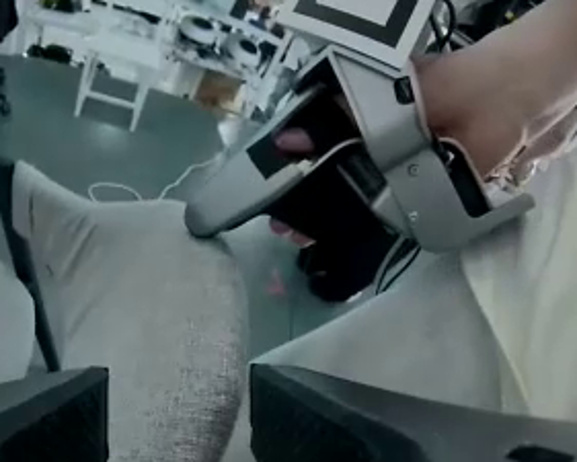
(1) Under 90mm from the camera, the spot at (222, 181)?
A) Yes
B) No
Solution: B
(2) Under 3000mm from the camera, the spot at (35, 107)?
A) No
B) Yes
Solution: B
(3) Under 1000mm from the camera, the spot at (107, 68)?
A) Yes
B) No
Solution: B
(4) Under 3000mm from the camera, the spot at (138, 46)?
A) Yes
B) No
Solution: A
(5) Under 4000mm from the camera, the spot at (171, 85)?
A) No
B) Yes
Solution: B
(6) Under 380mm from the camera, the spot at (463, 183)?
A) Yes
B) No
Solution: A
